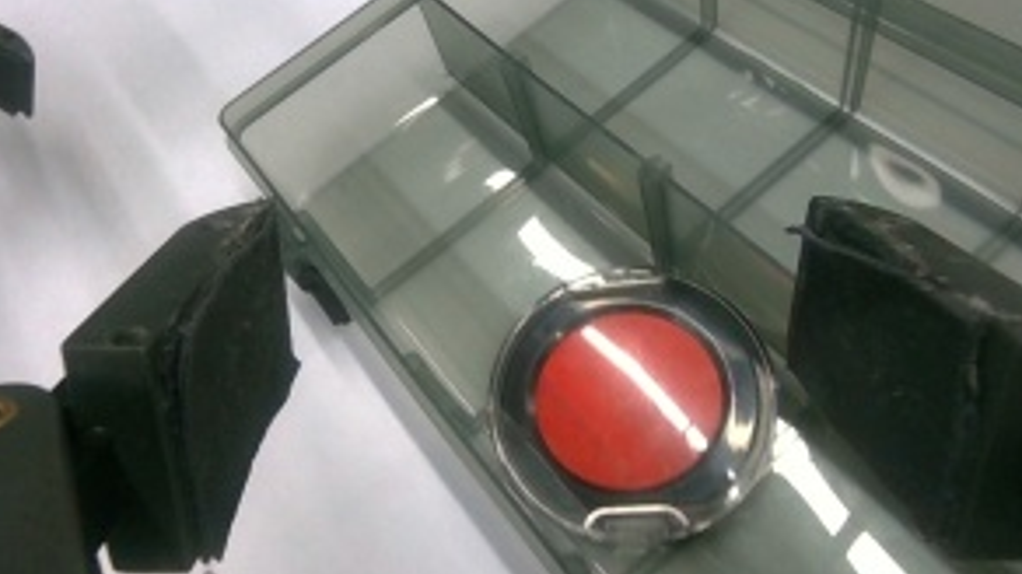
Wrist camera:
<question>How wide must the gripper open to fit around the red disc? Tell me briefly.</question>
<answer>Something like 4 cm.</answer>
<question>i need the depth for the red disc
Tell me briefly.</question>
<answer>Close to 16 cm.</answer>
